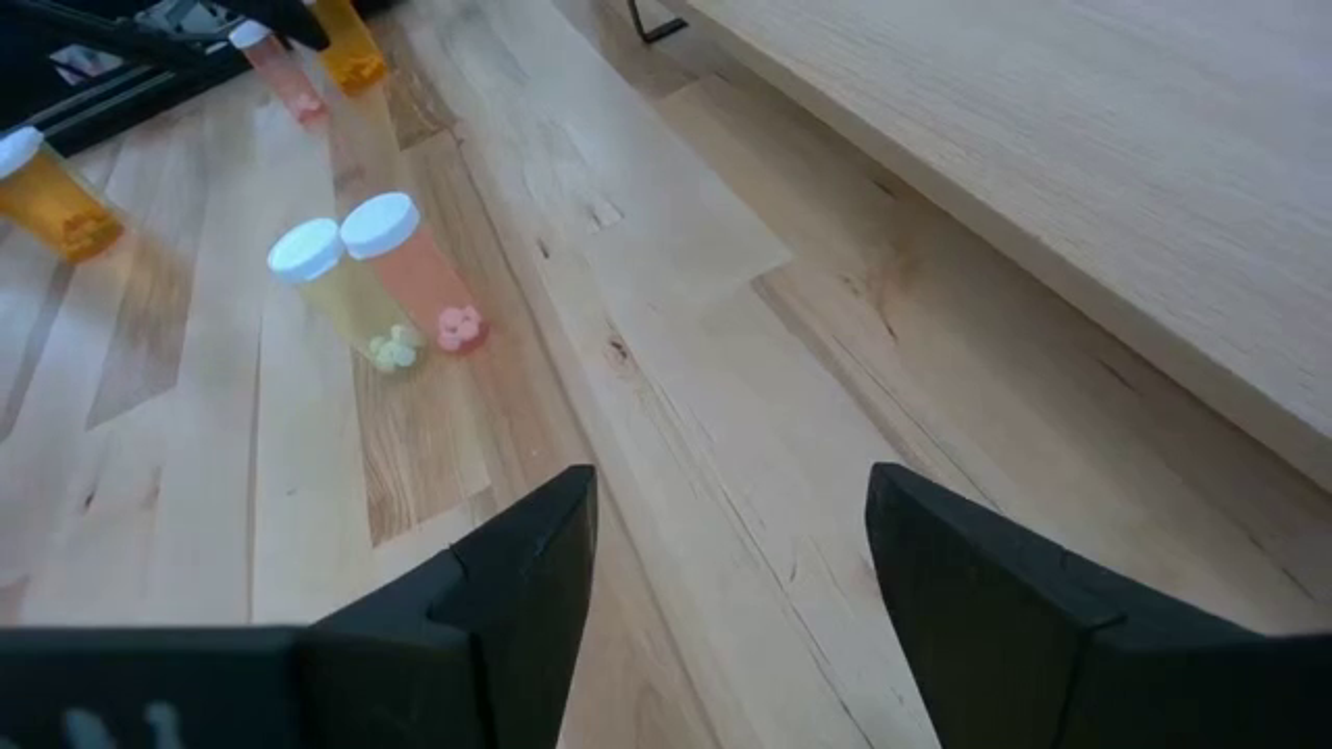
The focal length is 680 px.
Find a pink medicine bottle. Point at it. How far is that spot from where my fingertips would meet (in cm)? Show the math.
Where the fingertips would meet: pixel (740, 490), depth ≈ 10.9 cm
Pink medicine bottle: pixel (386, 236), depth ≈ 22.3 cm
Ahead = object depth - fingertip depth = 22.3 - 10.9 = 11.4 cm
Right of the fingertips ≈ -10.6 cm
Down from the fingertips ≈ -6.5 cm
Straight-line distance = sqrt(ahead^2 + right^2 + down^2) = sqrt(11.4^2 + (-10.6)^2 + (-6.5)^2) = 16.9 cm
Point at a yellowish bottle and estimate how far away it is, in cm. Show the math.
Pixel: (336, 281)
Edge pixels: (292, 231), (395, 369)
Apparent size = sqrt((395 - 292)^2 + (369 - 231)^2) = 172 px
Physical size ≈ 6.3 cm
Depth = focal length * physical size / apparent size = 680 * 6.3 / 172 = 24.9 cm
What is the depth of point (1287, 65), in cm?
17.5
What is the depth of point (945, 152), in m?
0.19
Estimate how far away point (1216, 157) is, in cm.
16.4
